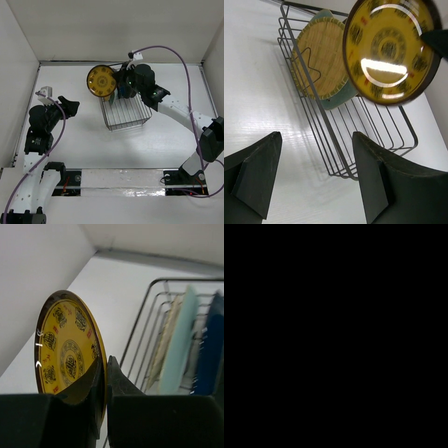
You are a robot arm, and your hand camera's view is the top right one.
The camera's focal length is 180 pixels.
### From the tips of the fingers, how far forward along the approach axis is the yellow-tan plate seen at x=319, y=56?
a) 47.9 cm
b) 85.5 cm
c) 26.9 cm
c

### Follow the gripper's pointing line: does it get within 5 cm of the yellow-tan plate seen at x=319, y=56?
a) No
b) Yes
a

